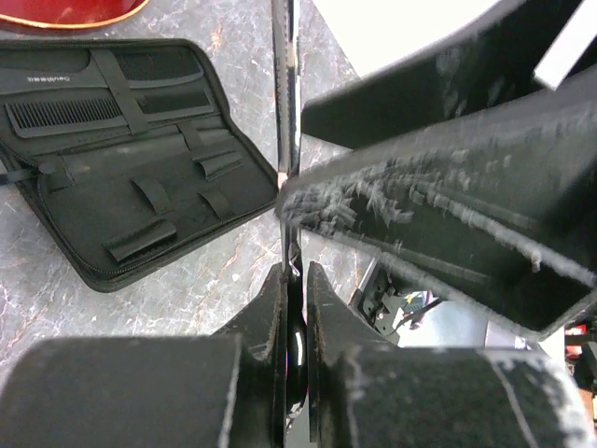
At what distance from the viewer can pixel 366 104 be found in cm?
14.1

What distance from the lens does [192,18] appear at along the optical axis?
42.7 centimetres

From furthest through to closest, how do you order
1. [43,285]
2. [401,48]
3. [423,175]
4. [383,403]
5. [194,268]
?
[401,48] → [194,268] → [43,285] → [423,175] → [383,403]

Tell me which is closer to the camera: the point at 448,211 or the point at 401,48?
the point at 448,211

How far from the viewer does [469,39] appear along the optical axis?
0.126m

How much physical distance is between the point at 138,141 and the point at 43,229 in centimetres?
11.0

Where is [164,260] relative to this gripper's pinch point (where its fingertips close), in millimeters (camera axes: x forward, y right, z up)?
(143, -110, -10)

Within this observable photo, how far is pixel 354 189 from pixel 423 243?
0.085 feet

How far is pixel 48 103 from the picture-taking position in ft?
0.947

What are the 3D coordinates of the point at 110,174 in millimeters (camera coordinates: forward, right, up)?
(308, -164, 43)

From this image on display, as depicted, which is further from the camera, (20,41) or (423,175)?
(20,41)

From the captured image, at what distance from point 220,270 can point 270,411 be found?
32.4 centimetres

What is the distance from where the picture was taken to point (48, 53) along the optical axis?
0.296m

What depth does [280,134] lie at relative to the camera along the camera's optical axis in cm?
9.7

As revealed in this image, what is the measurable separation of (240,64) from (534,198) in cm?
44.5

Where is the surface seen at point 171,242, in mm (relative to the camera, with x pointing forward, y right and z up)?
(303, -110, -14)

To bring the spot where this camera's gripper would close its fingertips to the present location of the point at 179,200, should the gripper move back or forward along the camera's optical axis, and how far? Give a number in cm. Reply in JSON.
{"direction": "forward", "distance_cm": 18.3}

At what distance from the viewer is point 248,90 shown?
0.463 m

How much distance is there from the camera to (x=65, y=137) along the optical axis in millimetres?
292

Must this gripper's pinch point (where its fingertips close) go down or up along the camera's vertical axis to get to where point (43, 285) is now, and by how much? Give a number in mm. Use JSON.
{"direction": "down", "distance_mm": 26}

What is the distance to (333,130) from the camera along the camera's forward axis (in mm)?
148

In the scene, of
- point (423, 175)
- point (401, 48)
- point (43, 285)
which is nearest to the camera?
point (423, 175)

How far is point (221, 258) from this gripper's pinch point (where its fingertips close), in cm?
24.2

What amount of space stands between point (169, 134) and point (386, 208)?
31.7 cm

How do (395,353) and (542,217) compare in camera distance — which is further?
(542,217)

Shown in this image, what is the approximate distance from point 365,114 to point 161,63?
30.7 centimetres

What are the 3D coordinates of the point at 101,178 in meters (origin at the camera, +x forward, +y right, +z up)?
(0.301, -0.169, 0.039)
